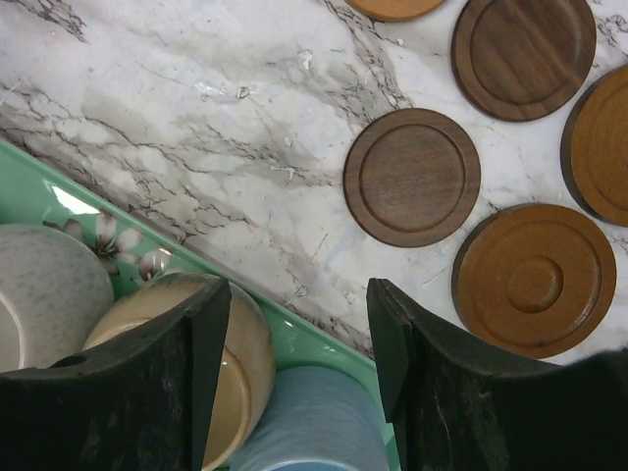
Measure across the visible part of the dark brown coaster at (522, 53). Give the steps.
True span ≈ 8.8 cm
Opposite edges: (452, 60), (592, 60)
Apparent span = 592 - 452 = 140 px
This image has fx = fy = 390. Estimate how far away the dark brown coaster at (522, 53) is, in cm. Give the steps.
Depth = focal length × true span / apparent span = 390 × 8.8 / 140 = 24.5 cm
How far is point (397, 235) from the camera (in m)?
0.256
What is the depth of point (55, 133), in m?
0.248
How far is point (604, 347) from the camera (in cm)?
27.9
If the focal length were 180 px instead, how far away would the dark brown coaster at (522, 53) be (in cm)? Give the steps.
Depth = focal length × true span / apparent span = 180 × 8.8 / 140 = 11.3 cm
